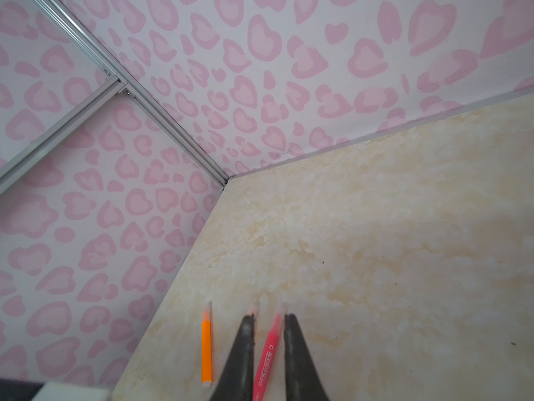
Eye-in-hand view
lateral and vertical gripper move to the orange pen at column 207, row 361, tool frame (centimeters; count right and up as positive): -9.3, -28.9
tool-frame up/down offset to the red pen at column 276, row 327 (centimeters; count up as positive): -21.2
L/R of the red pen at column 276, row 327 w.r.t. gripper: right
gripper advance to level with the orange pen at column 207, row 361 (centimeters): 15.3
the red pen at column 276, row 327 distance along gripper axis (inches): 6.0
